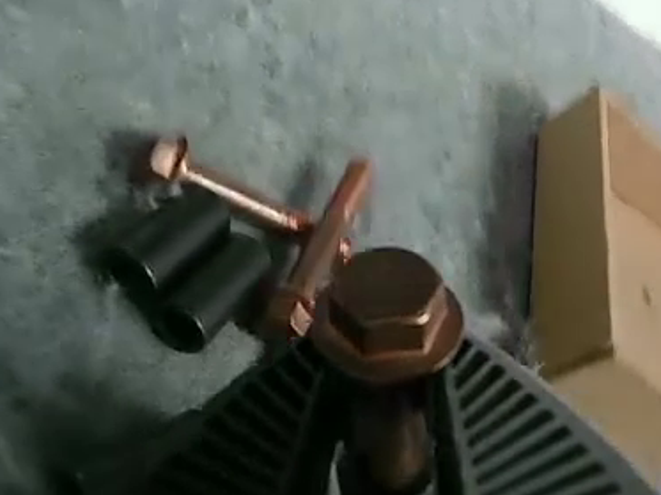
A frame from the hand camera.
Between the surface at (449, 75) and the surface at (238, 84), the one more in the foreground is the surface at (238, 84).
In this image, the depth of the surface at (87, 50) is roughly 23 centimeters.
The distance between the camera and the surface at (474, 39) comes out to 39 centimeters.
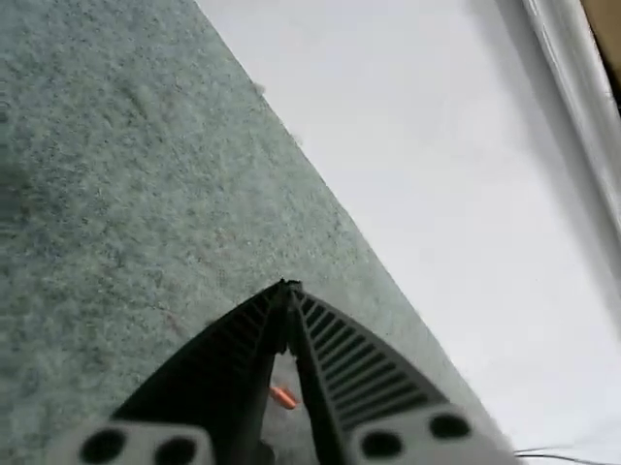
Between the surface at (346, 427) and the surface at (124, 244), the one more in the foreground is the surface at (346, 427).
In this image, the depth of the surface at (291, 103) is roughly 44 centimeters.
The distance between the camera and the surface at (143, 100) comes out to 28 centimeters.
